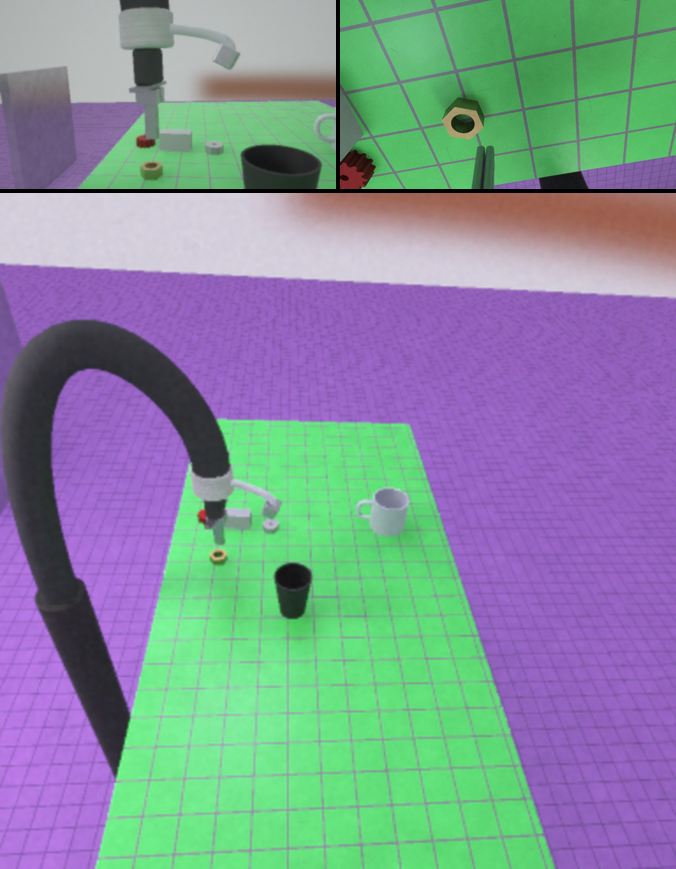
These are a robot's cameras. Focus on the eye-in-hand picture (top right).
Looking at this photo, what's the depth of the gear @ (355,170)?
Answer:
21.4 cm
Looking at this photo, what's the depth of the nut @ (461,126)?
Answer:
20.6 cm
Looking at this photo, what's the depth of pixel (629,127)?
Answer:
22.5 cm
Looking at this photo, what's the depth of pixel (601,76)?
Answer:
19.6 cm
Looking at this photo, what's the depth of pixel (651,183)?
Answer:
149.7 cm
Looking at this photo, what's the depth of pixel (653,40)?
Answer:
18.2 cm
